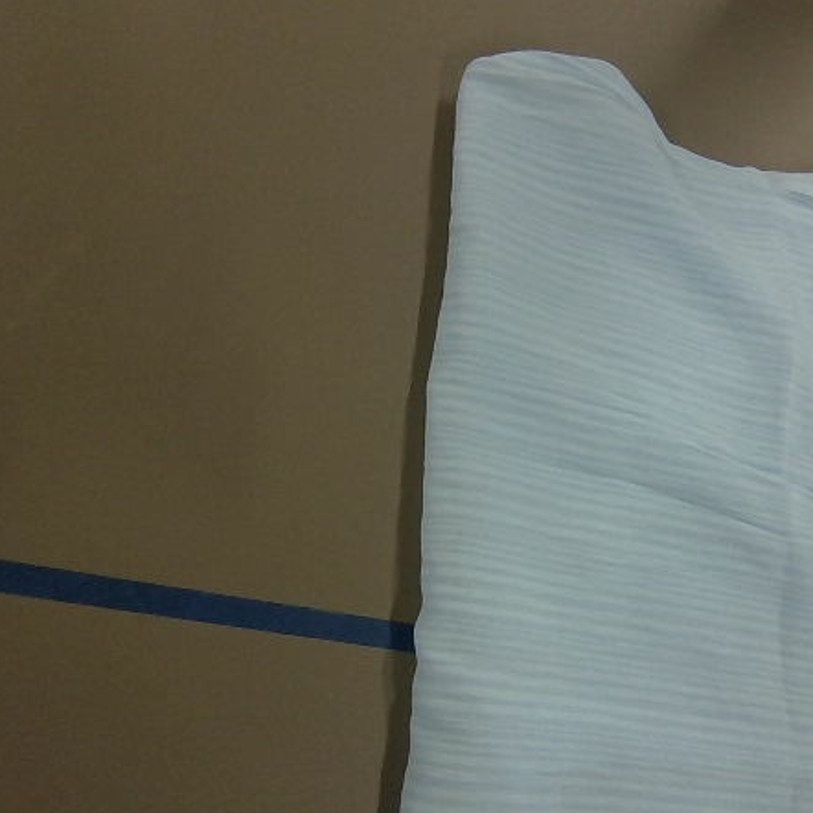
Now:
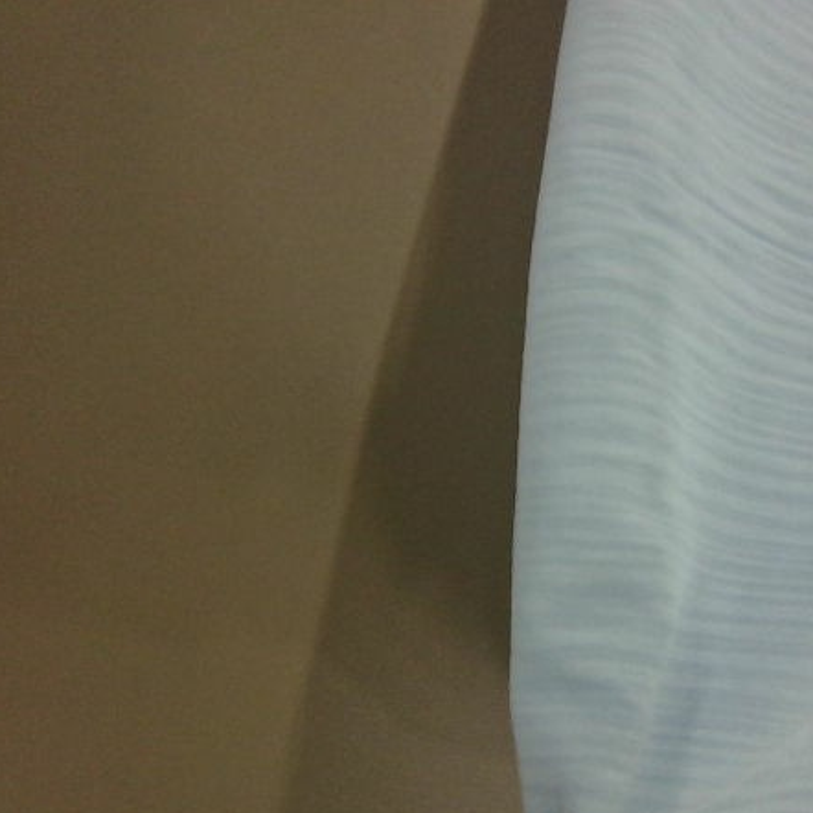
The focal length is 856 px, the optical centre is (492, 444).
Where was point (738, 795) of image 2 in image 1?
out of view
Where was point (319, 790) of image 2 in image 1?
out of view
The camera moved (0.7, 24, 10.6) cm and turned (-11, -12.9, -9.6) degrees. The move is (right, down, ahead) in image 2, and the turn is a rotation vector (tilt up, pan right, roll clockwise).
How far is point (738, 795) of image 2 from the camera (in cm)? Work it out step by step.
In image 1: out of view, so can't triangulate
Estimated depth ≈ 20.4 cm
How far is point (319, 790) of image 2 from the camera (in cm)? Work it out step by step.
In image 1: out of view, so can't triangulate
Estimated depth ≈ 20.6 cm
